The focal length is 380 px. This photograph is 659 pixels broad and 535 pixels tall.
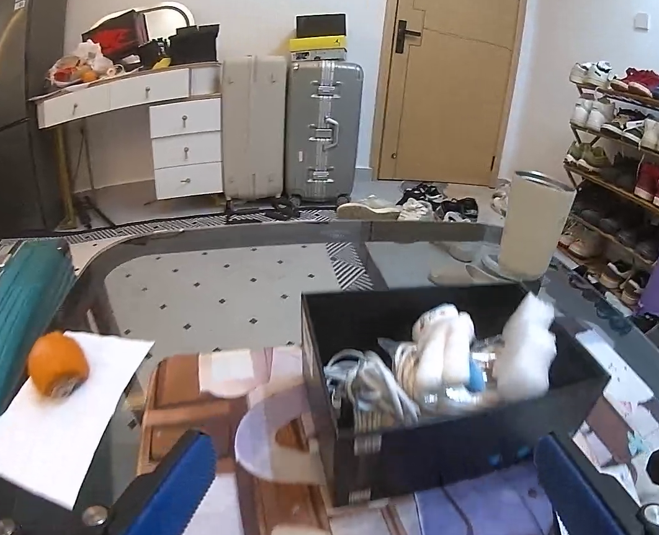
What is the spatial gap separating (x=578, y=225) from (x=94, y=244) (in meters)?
2.377

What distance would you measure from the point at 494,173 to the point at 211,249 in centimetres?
253.0

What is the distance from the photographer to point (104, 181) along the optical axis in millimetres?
2050

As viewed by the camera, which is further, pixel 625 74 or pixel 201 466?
pixel 625 74

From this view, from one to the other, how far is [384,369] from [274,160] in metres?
1.748

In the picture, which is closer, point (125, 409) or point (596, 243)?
point (125, 409)

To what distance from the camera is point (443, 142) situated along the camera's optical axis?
2381 mm

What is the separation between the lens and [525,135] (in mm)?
2229

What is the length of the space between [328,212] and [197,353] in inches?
61.47

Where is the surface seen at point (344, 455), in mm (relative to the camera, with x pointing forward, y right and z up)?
(160, 5, -86)

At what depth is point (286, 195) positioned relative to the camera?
6.262ft

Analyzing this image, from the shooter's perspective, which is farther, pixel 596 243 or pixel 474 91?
pixel 474 91

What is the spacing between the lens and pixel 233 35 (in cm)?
182.6

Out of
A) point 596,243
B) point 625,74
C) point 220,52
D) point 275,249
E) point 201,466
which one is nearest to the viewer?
point 201,466

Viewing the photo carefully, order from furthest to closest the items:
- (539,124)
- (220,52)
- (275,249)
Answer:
(539,124), (220,52), (275,249)

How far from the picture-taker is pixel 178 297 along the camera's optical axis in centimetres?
38.8

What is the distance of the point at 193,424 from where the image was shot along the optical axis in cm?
23.9

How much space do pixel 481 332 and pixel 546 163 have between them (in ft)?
7.371

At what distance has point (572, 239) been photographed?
1.638 meters

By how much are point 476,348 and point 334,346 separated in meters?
0.104

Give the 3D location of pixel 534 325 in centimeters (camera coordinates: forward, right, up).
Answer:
(20.9, 12.6, -3.3)

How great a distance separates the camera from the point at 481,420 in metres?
0.168

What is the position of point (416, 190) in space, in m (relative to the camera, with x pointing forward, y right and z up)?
(1.952, 0.446, 0.413)
